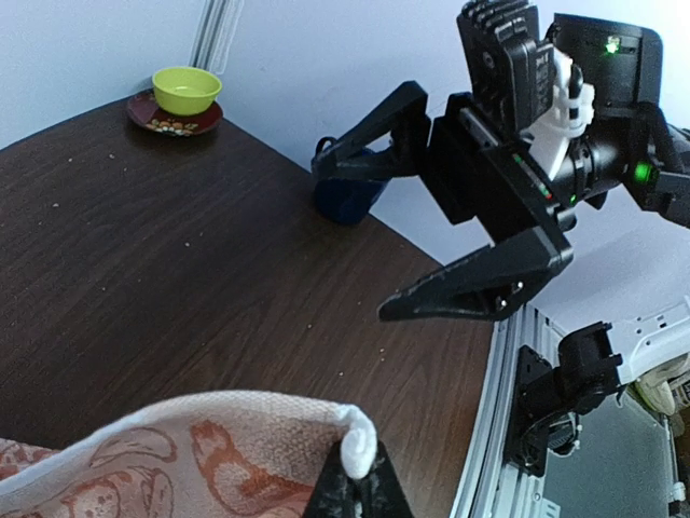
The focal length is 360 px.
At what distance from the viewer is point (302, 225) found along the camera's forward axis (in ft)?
1.548

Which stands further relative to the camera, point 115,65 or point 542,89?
point 115,65

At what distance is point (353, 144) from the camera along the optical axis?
197 millimetres

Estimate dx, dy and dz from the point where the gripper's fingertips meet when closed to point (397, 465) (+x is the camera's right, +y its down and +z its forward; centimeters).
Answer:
(4.1, 13.6, 22.2)

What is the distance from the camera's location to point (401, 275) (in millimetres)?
495

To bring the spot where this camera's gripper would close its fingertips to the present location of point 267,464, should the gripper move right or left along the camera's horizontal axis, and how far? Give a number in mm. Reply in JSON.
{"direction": "left", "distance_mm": 26}

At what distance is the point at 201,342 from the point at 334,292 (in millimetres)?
168

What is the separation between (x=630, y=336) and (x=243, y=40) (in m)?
0.722

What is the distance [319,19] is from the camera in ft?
1.534

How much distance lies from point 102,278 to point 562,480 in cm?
59.6

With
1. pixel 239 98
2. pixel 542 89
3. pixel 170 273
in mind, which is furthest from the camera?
pixel 239 98

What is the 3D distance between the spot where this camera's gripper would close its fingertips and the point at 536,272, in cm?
10.3

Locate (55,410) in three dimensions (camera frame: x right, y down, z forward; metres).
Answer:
(-0.239, 0.113, 0.208)

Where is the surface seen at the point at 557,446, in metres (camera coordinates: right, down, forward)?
(0.282, 0.243, 0.407)

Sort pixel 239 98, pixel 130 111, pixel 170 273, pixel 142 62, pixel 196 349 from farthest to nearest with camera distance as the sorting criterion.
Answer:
pixel 239 98
pixel 142 62
pixel 130 111
pixel 170 273
pixel 196 349

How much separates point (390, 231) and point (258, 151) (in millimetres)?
242

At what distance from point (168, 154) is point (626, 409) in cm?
91.9

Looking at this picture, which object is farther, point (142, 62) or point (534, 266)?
point (142, 62)

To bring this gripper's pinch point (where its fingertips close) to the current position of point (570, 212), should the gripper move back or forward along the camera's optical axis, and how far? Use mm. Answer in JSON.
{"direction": "forward", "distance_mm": 60}

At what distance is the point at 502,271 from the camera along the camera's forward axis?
0.143 m

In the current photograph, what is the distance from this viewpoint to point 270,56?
20.96 inches

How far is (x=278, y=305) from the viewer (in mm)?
376

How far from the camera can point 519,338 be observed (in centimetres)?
52.2

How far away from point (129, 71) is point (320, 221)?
1.337 ft

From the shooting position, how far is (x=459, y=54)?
0.426 meters

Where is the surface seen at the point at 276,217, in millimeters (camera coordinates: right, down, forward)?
(-100, -68, 458)

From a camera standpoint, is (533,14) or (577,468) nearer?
(533,14)
